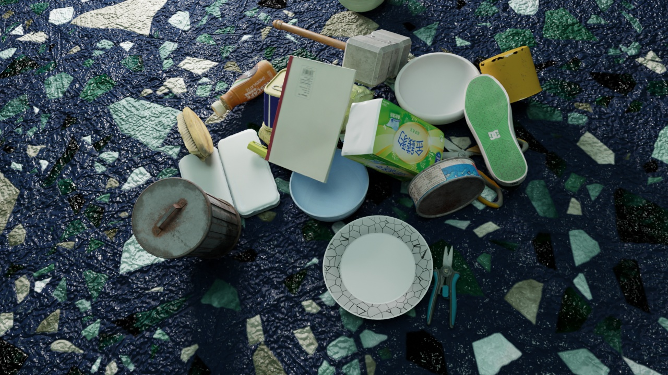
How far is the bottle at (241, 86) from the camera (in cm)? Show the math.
Opposite edges: (212, 110), (273, 67)
Actual size ≈ 17.1 cm
Apparent size = √((273 − 212)² + (110 − 67)²) = 75 px
Focal length ≈ 480 px
Depth = focal length × actual size ÷ apparent size = 480 × 17.1 ÷ 75 = 109.4 cm
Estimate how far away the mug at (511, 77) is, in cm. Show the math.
Opposite edges: (481, 73), (531, 55)
Actual size ≈ 10.8 cm
Apparent size = √((531 − 481)² + (73 − 55)²) = 53 px
Depth = focal length × actual size ÷ apparent size = 480 × 10.8 ÷ 53 = 97.8 cm
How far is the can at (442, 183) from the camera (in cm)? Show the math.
Opposite edges: (415, 208), (484, 179)
Actual size ≈ 13.4 cm
Apparent size = √((484 − 415)² + (208 − 179)²) = 75 px
Depth = focal length × actual size ÷ apparent size = 480 × 13.4 ÷ 75 = 85.8 cm
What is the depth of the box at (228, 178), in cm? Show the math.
Opposite edges: (180, 174), (260, 141)
Actual size ≈ 18.1 cm
Apparent size = √((260 − 180)² + (174 − 141)²) = 87 px
Depth = focal length × actual size ÷ apparent size = 480 × 18.1 ÷ 87 = 99.9 cm
